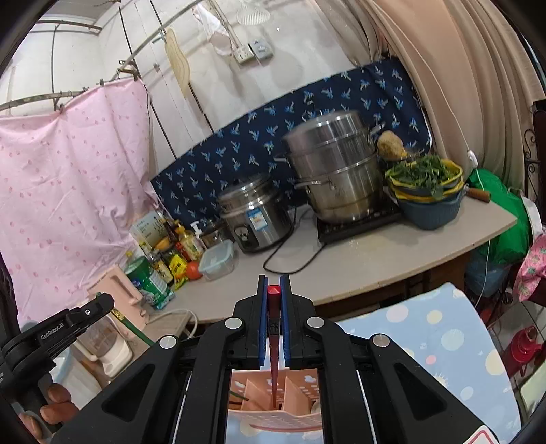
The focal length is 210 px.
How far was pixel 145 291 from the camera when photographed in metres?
0.692

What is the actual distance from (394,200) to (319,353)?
694 millimetres

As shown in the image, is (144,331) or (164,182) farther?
(164,182)

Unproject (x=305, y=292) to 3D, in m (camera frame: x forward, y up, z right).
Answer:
(0.513, -0.158, 0.079)

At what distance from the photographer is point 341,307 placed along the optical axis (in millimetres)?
499

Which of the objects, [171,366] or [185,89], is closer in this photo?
[171,366]

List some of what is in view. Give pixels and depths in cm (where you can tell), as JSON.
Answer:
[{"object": "blue dotted cloth", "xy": [437, 335], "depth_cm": 26.3}, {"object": "red chopstick", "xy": [274, 328]}, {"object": "green stick", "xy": [239, 396]}]

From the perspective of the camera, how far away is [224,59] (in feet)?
2.660

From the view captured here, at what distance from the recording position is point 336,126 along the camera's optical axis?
48.8cm

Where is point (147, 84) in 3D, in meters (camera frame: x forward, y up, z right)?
(0.884, 0.881, -0.771)

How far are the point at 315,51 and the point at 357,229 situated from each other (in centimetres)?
88.2

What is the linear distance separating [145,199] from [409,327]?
1.258m

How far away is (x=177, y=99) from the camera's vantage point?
92.8cm

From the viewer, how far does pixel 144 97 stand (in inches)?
35.14

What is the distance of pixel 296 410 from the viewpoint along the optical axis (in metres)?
0.209

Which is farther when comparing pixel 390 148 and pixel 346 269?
pixel 390 148

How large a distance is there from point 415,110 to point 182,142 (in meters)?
1.178

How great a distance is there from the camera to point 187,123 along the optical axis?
0.992 metres
